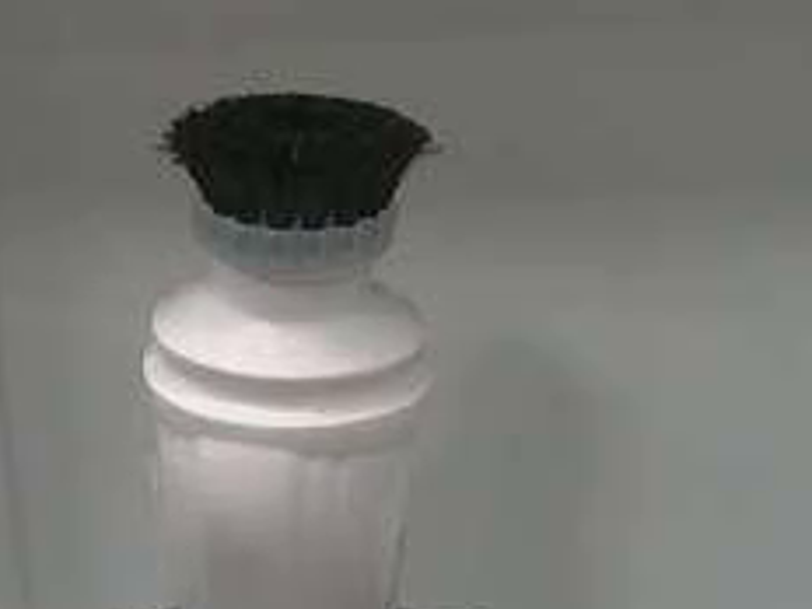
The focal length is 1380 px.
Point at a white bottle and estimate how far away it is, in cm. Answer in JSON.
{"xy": [288, 372], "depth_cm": 16.5}
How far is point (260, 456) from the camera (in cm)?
17.0
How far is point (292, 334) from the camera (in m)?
0.17
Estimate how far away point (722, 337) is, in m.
0.23
